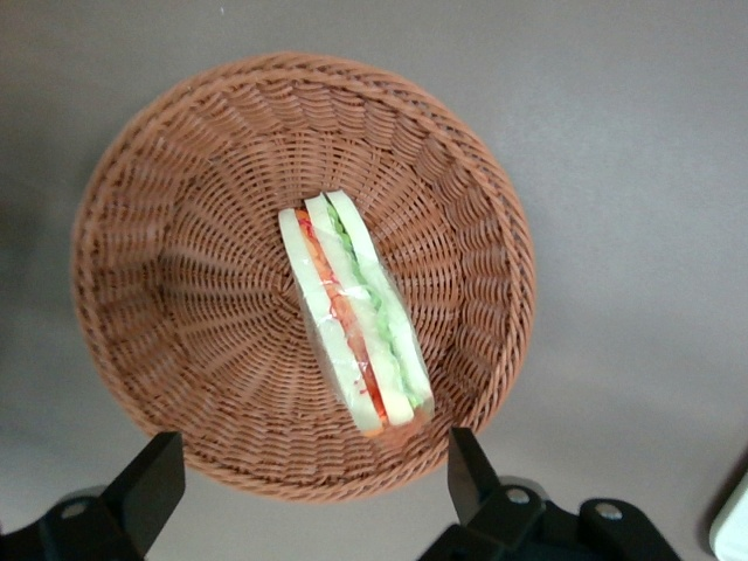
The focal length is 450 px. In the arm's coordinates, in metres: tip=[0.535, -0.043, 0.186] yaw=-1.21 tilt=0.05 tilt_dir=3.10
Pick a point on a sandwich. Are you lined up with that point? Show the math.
Sandwich: pixel (355, 310)
Going straight down, the gripper lands at: (355, 360)
Offset right in the image ≈ 0.000 m
Offset up in the image ≈ 0.022 m
Image right, in the arm's axes = (cos(yaw), sin(yaw)) = (cos(-1.21), sin(-1.21)) = (0.353, -0.936)
Image up, in the arm's axes = (-sin(yaw), cos(yaw)) = (0.936, 0.353)
Move = offset right × image right + offset up × image up = 0.000 × (0.353, -0.936) + 0.022 × (0.936, 0.353) = (0.021, 0.008) m
New position = tip + move = (0.535, -0.043) + (0.021, 0.008) = (0.556, -0.035) m
Distance to move = √(0.021² + 0.008²) = 0.022 m
Lined up (within 0.02 m)? 0.022 ≥ 0.02, so no
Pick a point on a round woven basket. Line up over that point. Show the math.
Round woven basket: pixel (177, 258)
Going straight down, the gripper lands at: (355, 360)
Offset right in the image ≈ -0.132 m
Offset up in the image ≈ 0.039 m
Image right, in the arm's axes = (cos(yaw), sin(yaw)) = (cos(-1.21), sin(-1.21)) = (0.353, -0.936)
Image up, in the arm's axes = (-sin(yaw), cos(yaw)) = (0.936, 0.353)
Move = offset right × image right + offset up × image up = -0.132 × (0.353, -0.936) + 0.039 × (0.936, 0.353) = (-0.010, 0.137) m
New position = tip + move = (0.535, -0.043) + (-0.010, 0.137) = (0.525, 0.094) m
Distance to move = √((-0.010)² + 0.137²) = 0.137 m
Lined up already (within 0.02 m)? 0.137 ≥ 0.02, so no
